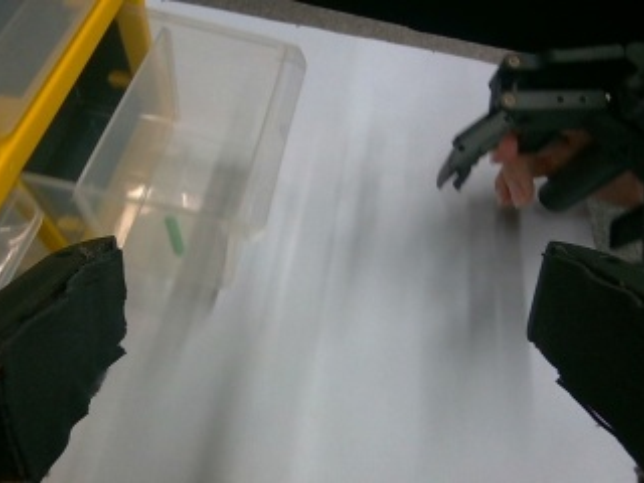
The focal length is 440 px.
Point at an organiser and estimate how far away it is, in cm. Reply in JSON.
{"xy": [178, 182], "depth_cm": 30.6}
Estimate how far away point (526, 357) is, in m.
0.27
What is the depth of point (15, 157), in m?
0.17
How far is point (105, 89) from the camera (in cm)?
29.6
